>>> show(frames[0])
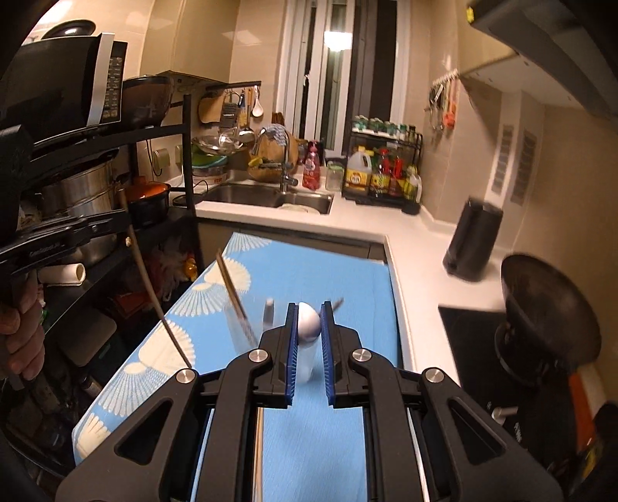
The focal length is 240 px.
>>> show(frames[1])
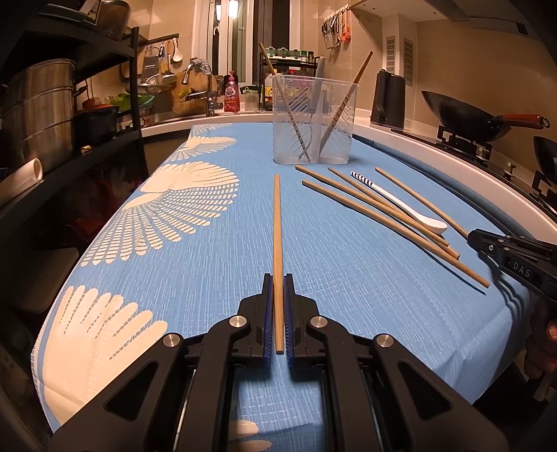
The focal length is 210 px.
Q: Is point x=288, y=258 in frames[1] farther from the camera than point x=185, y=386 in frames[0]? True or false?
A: true
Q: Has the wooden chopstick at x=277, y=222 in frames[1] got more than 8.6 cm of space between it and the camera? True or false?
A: true
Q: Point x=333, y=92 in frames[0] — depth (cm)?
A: approx. 121.2 cm
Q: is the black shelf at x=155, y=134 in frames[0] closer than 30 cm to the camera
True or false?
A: false
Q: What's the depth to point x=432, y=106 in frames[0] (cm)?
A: approx. 91.7 cm
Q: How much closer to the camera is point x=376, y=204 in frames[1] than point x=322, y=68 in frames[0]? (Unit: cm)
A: 91.7 cm
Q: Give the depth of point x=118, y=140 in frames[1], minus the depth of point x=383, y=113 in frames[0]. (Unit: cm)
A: -64.5 cm
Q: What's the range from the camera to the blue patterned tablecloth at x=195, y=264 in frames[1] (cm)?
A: approx. 14.7 cm
